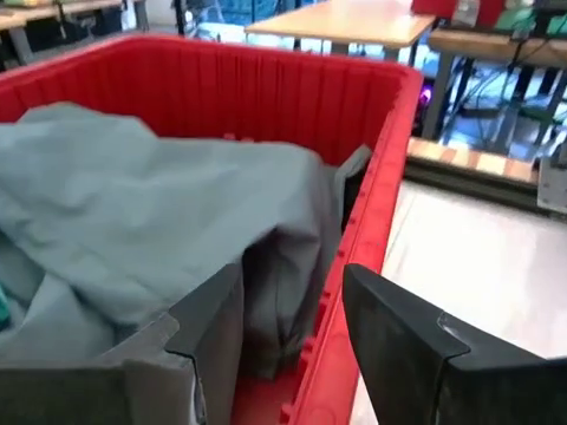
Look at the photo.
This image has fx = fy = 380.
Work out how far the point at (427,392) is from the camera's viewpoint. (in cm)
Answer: 6.4 cm
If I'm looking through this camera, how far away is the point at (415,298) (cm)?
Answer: 8.3 cm
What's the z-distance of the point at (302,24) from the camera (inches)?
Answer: 73.3 in
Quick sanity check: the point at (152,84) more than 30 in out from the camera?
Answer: no
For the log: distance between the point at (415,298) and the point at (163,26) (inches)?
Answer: 173.1 in
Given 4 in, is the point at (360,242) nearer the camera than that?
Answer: no
